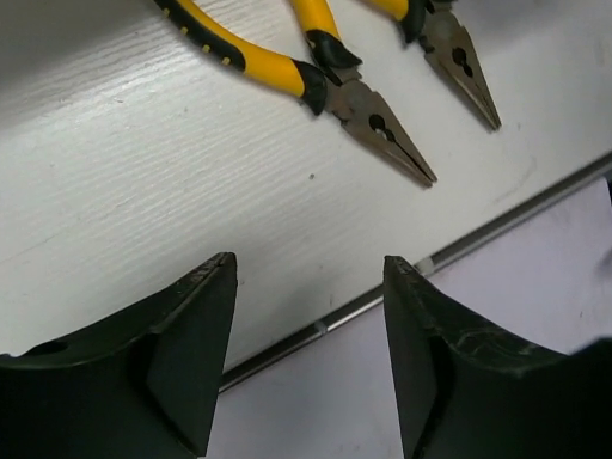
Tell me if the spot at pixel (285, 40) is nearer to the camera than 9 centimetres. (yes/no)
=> no
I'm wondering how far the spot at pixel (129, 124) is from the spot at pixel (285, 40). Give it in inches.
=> 3.0
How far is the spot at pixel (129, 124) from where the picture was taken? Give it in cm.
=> 19.8
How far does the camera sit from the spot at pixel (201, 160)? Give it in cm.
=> 20.9
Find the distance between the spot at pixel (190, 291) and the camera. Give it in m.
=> 0.111
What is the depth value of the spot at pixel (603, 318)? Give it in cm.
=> 29.3
